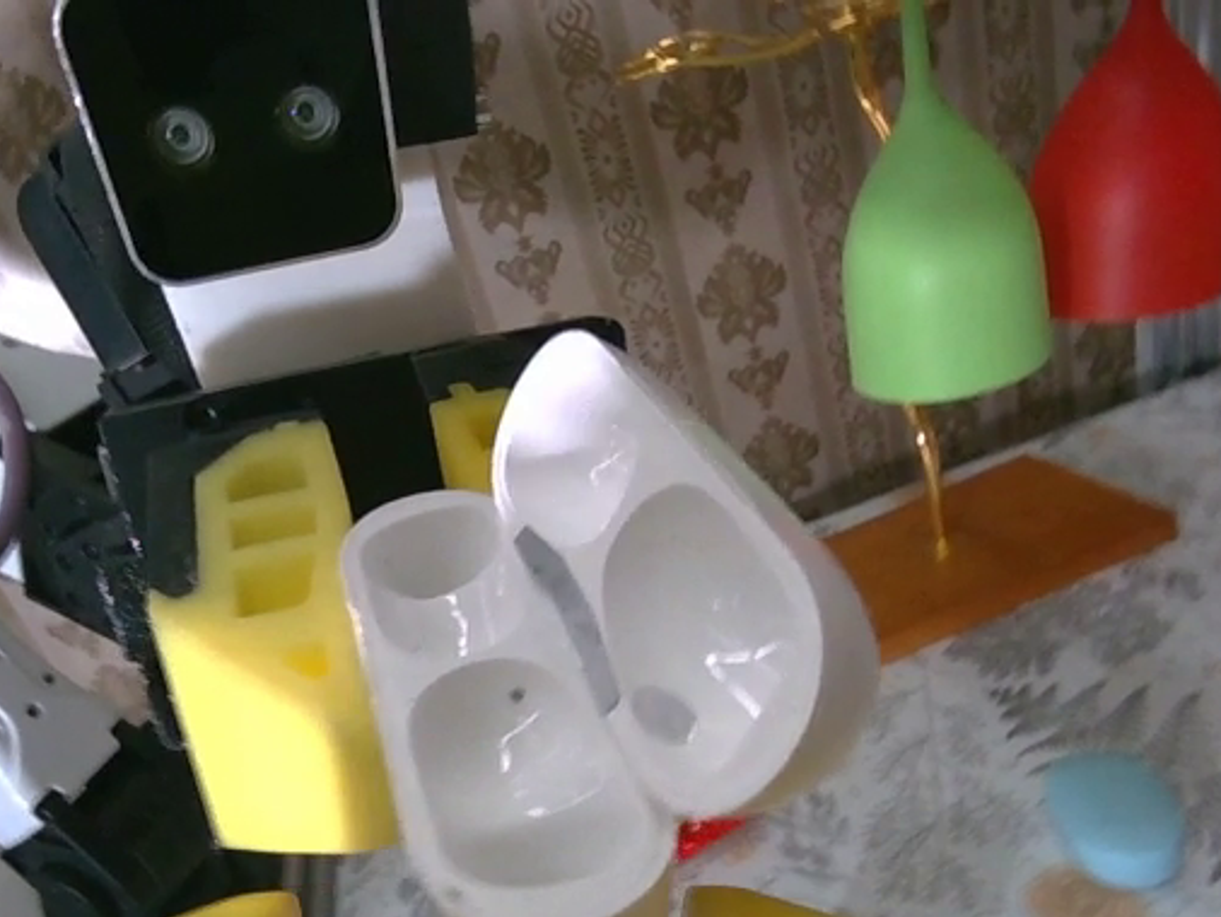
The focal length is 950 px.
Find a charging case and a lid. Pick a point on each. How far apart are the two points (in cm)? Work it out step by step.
Charging case: at (616, 650), depth ≈ 7.9 cm
Lid: at (650, 532), depth ≈ 7.9 cm
Gap across the image ≈ 1.0 cm
Depth gap = 7.9 - 7.9 = 0.0 cm
Straight-line distance = √(gap across the image² + depth gap²) = √(1.0² + 0.0²) = 1.0 cm
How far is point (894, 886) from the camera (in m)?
0.405
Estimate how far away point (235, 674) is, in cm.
9.9
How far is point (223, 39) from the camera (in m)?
0.122
